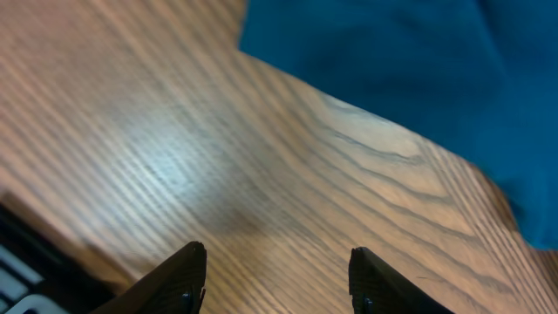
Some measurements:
Question: What's the vertical misalignment between the gripper heading and the navy garment @ (442, 64), seen in the wrist cam? [cm] No need to be exact.
Answer: up 5

Question: If we only count the gripper's forward direction, how far is the navy garment @ (442, 64) from the fingertips? [cm] No need to be exact. Number only.
Answer: 7

Question: to reach the navy garment @ (442, 64) do the jaws go right?
Answer: yes

